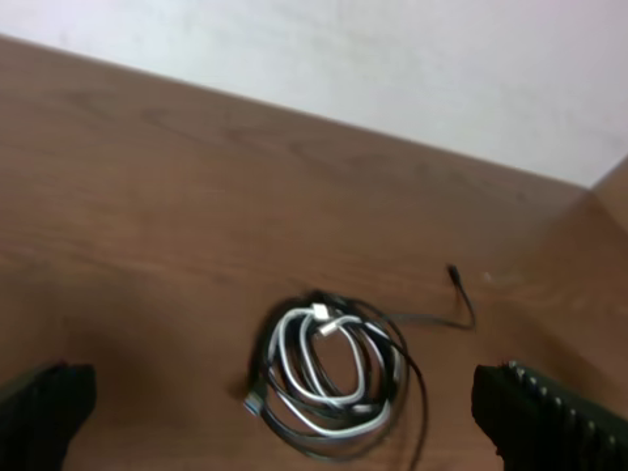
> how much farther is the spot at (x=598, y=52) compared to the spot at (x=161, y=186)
around 11.7 inches
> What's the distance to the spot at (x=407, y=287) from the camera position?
around 20.4 inches
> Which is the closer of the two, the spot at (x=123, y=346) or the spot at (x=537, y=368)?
the spot at (x=123, y=346)
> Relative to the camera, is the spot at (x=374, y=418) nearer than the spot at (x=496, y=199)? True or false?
true
